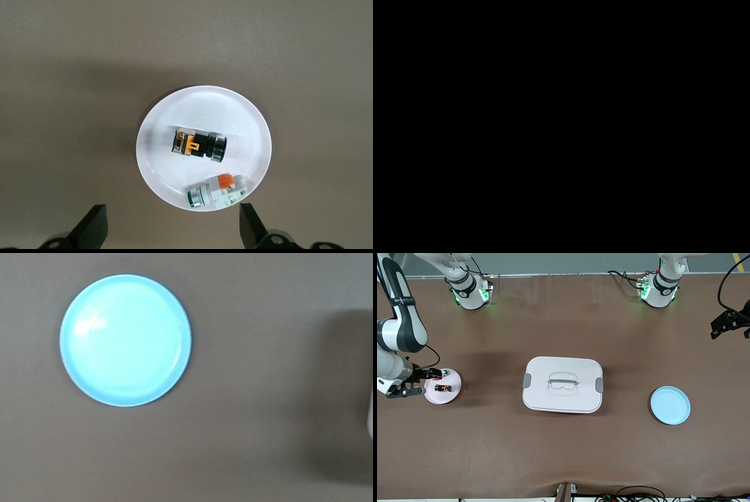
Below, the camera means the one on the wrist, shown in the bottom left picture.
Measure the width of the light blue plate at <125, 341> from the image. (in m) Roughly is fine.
The light blue plate at <125, 341>: about 0.19 m.

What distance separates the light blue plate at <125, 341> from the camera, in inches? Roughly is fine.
Approximately 24 in.

